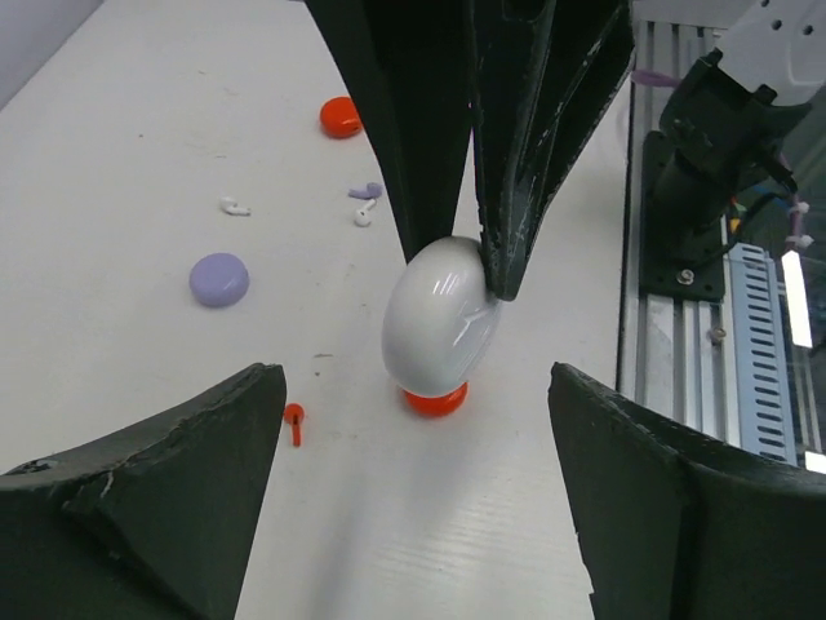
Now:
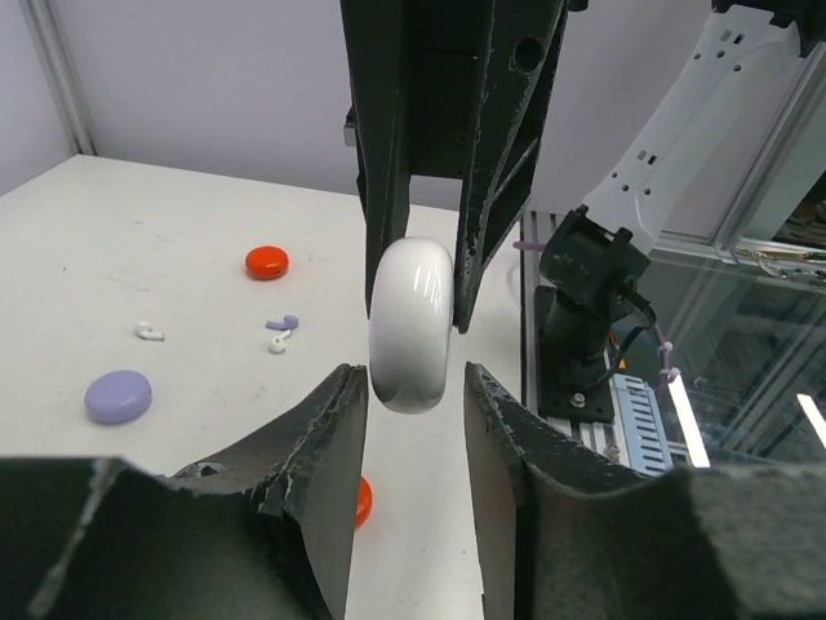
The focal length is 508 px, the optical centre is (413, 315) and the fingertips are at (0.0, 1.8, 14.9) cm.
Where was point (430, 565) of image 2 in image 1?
[523, 447]
